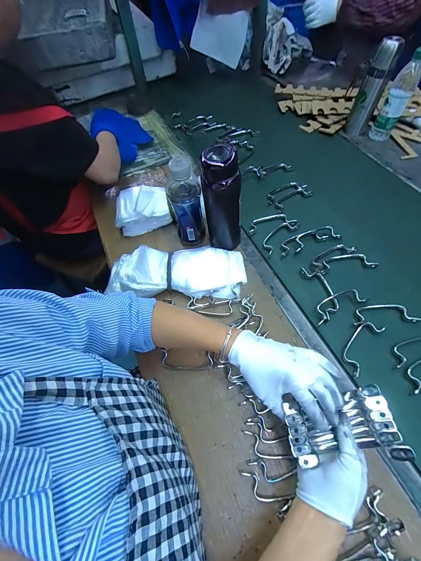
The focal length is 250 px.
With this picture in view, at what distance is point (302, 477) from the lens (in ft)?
1.056

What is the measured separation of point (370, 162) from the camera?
0.764 metres

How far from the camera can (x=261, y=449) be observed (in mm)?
399

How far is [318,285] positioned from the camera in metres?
0.545

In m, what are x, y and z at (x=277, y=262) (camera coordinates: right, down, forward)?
(0.160, -0.043, 0.588)

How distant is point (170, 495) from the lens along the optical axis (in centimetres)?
23.0

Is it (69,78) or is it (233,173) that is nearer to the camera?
(233,173)

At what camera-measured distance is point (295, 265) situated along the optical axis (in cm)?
58.4

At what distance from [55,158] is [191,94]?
78.6 cm

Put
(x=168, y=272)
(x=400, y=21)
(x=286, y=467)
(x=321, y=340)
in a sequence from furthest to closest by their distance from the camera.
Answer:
(x=400, y=21) → (x=168, y=272) → (x=321, y=340) → (x=286, y=467)

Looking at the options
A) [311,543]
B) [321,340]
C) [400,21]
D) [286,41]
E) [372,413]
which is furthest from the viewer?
[286,41]

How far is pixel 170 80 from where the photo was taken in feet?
3.578

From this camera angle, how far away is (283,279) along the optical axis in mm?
570

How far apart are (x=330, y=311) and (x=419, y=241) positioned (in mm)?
491

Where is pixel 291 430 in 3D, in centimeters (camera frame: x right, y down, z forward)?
(10.7, 19.8, 32.6)

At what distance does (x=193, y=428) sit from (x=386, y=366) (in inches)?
14.56

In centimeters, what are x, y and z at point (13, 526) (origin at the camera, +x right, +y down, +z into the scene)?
(-11.7, 14.6, 14.6)

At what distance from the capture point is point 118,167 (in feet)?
2.222

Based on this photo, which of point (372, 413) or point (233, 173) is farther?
point (233, 173)

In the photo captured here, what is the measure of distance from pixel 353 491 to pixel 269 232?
0.501 m

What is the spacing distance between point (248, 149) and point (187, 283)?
566 millimetres

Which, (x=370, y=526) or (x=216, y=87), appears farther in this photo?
(x=216, y=87)

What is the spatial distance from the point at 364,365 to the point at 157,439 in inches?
15.44
